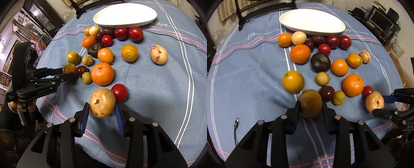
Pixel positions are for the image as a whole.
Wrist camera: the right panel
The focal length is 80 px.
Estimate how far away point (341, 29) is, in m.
0.24
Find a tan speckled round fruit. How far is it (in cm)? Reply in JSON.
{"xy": [375, 101], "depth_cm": 11.3}
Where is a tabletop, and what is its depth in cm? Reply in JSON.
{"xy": [245, 77], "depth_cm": 14.1}
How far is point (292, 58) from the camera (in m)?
0.16
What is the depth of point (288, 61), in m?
0.18
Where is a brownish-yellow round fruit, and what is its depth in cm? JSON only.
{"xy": [311, 103], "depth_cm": 10.6}
